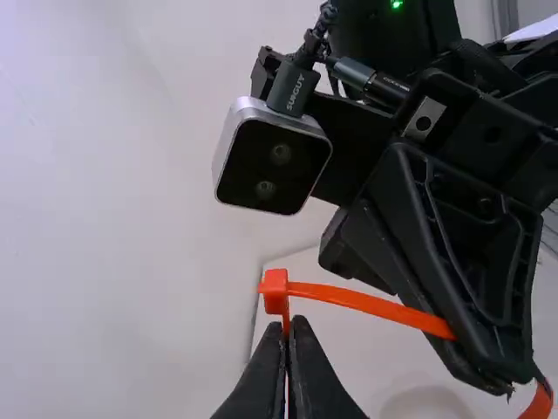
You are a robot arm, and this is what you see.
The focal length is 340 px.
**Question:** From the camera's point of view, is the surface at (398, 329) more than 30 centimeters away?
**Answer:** yes

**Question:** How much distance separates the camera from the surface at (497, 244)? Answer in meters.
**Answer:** around 0.123 meters

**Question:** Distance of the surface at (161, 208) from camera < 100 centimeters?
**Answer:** yes

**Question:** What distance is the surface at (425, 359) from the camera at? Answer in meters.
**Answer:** around 0.600 meters

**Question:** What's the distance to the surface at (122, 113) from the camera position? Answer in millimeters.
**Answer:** around 651 millimeters

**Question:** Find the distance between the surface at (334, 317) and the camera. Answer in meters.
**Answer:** around 0.774 meters

